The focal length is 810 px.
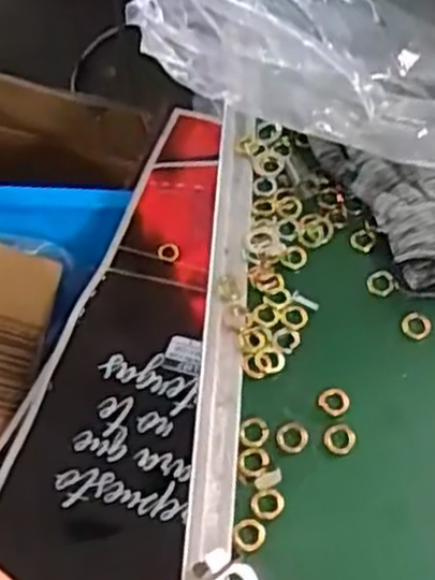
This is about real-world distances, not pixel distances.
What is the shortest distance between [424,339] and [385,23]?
7.69 inches

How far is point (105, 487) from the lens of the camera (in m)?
0.459

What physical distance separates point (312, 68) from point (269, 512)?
0.234 m

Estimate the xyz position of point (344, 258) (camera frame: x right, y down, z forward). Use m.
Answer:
(0.061, -0.015, 0.383)

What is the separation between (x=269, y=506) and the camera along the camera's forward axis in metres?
0.319

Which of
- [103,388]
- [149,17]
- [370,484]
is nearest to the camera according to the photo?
[370,484]

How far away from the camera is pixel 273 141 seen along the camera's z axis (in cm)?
42.2

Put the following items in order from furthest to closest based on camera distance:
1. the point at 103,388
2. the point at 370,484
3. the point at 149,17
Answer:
the point at 103,388 > the point at 149,17 > the point at 370,484

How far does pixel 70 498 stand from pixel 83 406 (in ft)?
0.173

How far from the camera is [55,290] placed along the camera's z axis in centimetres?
55.4

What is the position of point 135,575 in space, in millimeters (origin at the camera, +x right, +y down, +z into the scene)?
(-42, 151, 431)

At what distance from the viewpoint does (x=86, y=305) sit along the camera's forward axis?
515 mm

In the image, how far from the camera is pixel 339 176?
390 millimetres

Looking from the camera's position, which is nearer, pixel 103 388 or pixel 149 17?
pixel 149 17

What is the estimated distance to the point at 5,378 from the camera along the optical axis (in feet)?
1.727

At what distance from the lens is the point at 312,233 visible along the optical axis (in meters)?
0.388

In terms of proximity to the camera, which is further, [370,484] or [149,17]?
[149,17]

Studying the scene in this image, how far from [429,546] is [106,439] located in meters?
0.220

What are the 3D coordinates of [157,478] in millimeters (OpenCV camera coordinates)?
(-32, 105, 452)

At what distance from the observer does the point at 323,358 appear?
1.161 ft

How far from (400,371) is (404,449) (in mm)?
38

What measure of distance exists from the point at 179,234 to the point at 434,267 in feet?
0.667
